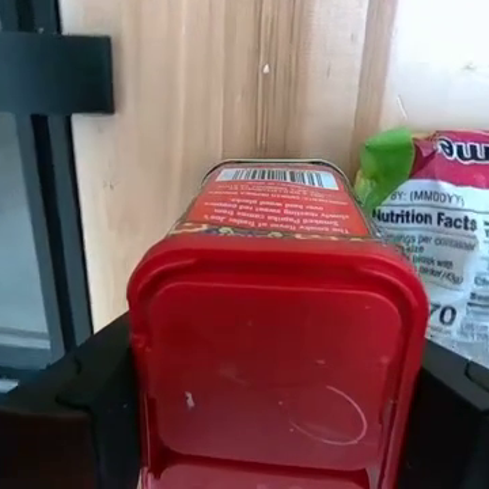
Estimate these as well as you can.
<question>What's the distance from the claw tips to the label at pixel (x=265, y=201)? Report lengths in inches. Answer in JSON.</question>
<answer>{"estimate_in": 1.3}</answer>
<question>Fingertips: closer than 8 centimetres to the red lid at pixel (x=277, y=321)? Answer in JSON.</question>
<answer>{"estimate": true}</answer>
